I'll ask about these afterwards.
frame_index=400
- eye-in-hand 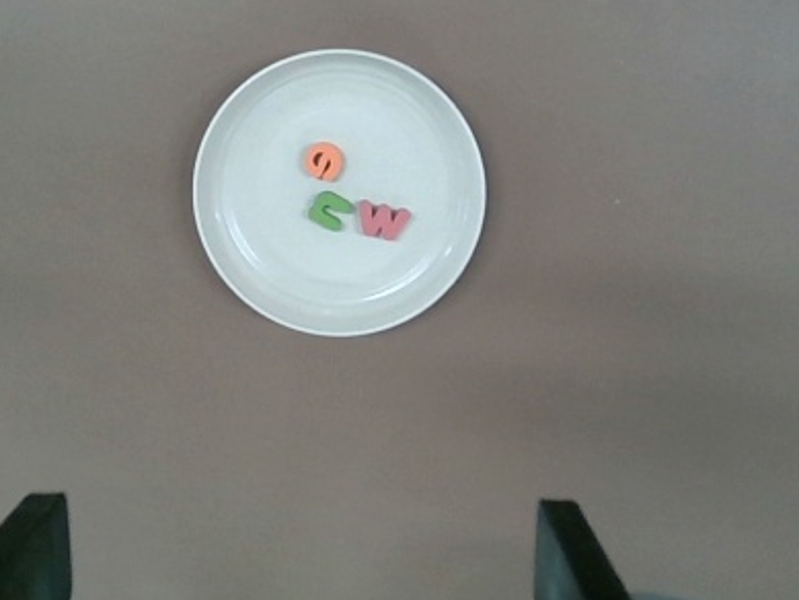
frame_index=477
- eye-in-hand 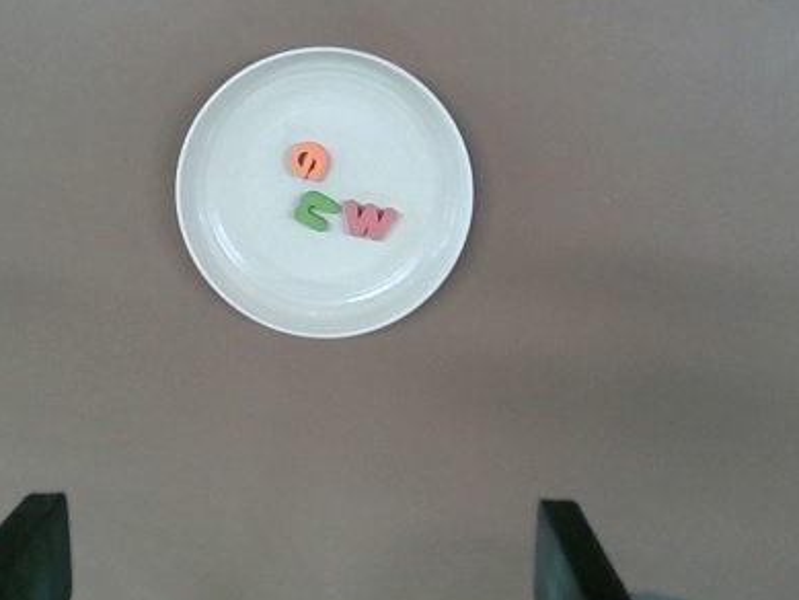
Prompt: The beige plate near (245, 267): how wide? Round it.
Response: Roughly 0.20m.

